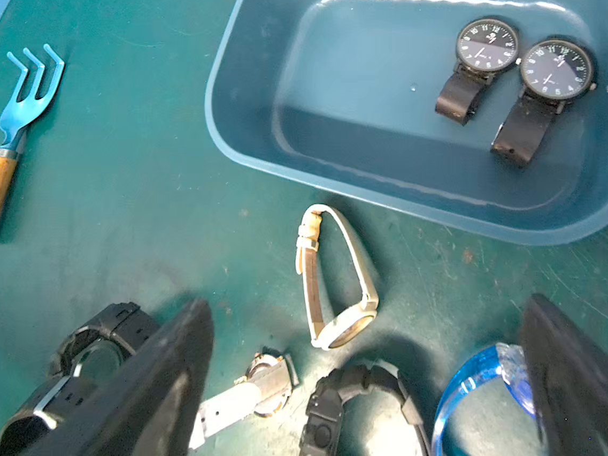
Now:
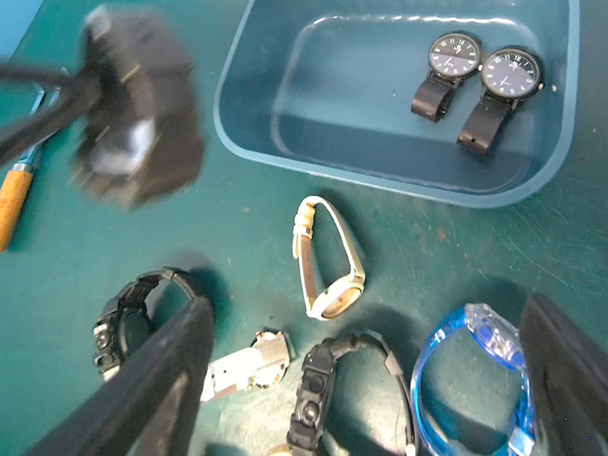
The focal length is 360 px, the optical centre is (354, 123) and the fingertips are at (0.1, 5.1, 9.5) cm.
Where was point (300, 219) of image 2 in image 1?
[304, 230]
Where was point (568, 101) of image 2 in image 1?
out of view
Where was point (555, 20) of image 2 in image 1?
out of view
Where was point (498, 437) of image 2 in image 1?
out of view
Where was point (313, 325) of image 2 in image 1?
[318, 351]
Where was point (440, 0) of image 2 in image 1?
out of view
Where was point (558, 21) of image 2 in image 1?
out of view
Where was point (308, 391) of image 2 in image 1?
[313, 445]
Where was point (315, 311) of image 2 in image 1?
[322, 342]
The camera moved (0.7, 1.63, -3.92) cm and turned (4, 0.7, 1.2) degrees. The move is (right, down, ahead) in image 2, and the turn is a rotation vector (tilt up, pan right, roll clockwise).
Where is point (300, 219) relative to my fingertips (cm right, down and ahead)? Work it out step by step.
Same point in image 1: (304, 230)
Lens distortion: small
Corrected for the turn = (304, 230) rotated by (-4, -0.7, -1.2) degrees = (301, 259)
Shift in y = 259 - 219 = 40 px
Pixels from centre = 259 - 123 = 136 px
Depth = (focal length * move down - pixels from centre * move ahead) / shift = (360 * 1.63 - 136 * (-3.92)) / 40 = (586.8 - (-533.12)) / 40 = 1119.92 / 40 = 28.0 cm
Right of the camera ≈ -4.3 cm
Down from the camera ≈ 6.9 cm
From the fingertips = (right, down, depth) - fingertips = (-4.3, 6.9, 28.0) - (0.1, 5.1, 9.5) = (-4.4, 1.8, 18.5) cm
Is that point where the fingertips would close? no
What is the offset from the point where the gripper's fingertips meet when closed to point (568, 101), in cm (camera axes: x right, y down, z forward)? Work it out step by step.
Same point in image 1: out of view, so can't triangulate
Depth by eye ≈ 19.7 cm
Right of the camera = (x - centre x) * depth / focal length = (568 - 354) * 19.7 / 360 = 11.7 cm
Down from the camera = (y - centre y) * depth / focal length = (101 - 123) * 19.7 / 360 = -1.2 cm
From the fingertips = (right, down, depth) - fingertips = (11.7, -1.2, 19.7) - (0.1, 5.1, 9.5) = (11.6, -6.3, 10.2) cm
Is that point where the fingertips would close? no
